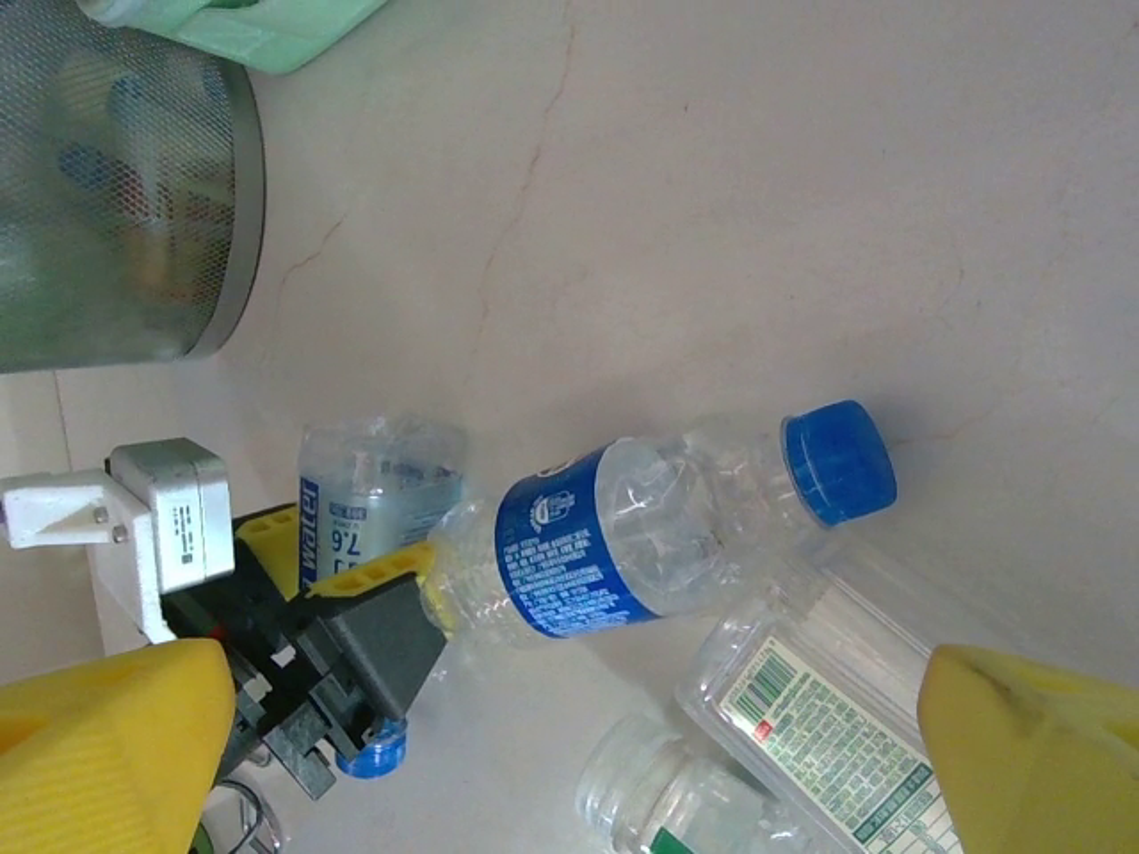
Which would you need a bigger bag to carry, the blue cap located at 837,454 or the blue-capped bottle located at 646,529?
(A) the blue-capped bottle
(B) the blue cap
(A)
The left gripper takes the blue cap located at 837,454 and the right gripper takes the blue-capped bottle located at 646,529, both held across their width. Which gripper is closed further, left arm or right arm?
(A) right arm
(B) left arm
(B)
Turn this picture upside down. Is the blue cap located at 837,454 then on the left or right of the blue-capped bottle located at 646,529?
(A) left
(B) right
(A)
If the image were rotated 180 degrees in its own plane, which side of the blue-capped bottle located at 646,529 would the blue cap located at 837,454 be on, right or left?
(A) left
(B) right
(A)
